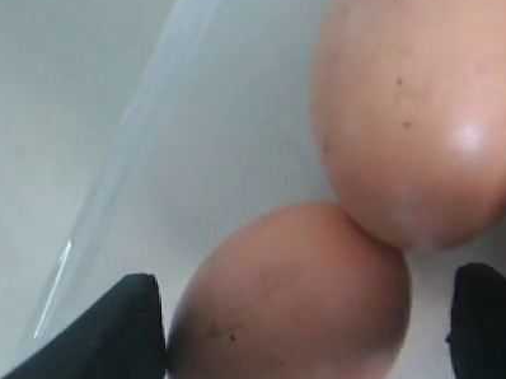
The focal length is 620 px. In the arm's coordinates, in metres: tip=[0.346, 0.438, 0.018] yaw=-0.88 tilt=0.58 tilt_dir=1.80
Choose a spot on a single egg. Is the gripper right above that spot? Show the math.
Single egg: pixel (286, 331)
Going straight down, the gripper lands at: (306, 316)
Gap right in the picture ≈ 0.005 m (measured in the arm's xy plane; from this camera angle, the point appears left of the landing spot)
Gap up in the picture ≈ 0.005 m (measured in the arm's xy plane; from this camera angle, the point appears below the landing spot)
Picture right, in the arm's axes = (cos(yaw), sin(yaw)) = (cos(-0.88), sin(-0.88)) = (0.637, -0.771)
Picture up, in the arm's axes = (-sin(yaw), cos(yaw)) = (0.771, 0.637)
Move = gap right × picture right + gap up × picture up = 0.005 × (0.637, -0.771) + 0.005 × (0.771, 0.637) = (0.007, -0.001) m
Goal = tip + move = (0.346, 0.438) + (0.007, -0.001) = (0.353, 0.437) m
Distance to move = √(0.007² + (-0.001)²) = 0.007 m
Lined up (within 0.02 m)? 0.007 < 0.02, so yes
